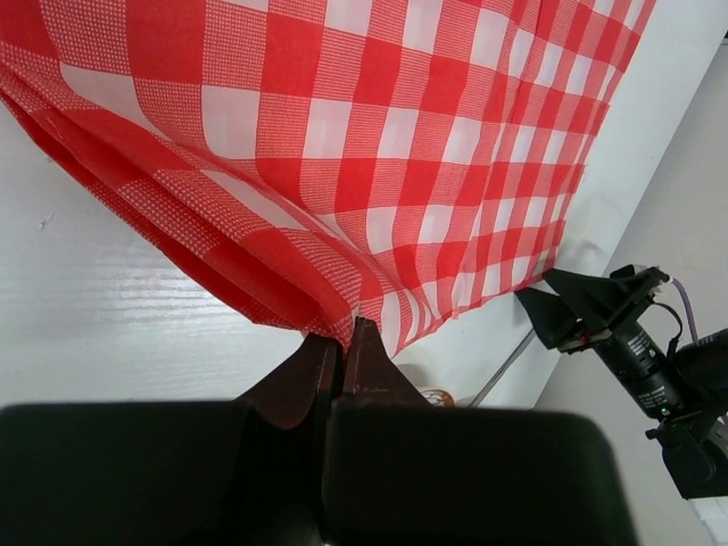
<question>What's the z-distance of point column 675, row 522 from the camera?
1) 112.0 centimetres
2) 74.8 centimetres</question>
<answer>2) 74.8 centimetres</answer>
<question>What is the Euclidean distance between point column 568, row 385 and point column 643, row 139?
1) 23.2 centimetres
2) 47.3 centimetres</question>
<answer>2) 47.3 centimetres</answer>
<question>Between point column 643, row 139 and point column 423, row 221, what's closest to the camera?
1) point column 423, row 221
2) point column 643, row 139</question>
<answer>1) point column 423, row 221</answer>
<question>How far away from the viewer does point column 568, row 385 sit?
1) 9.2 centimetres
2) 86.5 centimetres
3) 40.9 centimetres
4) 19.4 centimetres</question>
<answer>2) 86.5 centimetres</answer>
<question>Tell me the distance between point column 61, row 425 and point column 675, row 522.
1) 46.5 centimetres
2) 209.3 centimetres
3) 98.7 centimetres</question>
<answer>3) 98.7 centimetres</answer>
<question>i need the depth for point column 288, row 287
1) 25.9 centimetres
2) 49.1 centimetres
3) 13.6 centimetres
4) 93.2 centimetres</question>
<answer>3) 13.6 centimetres</answer>
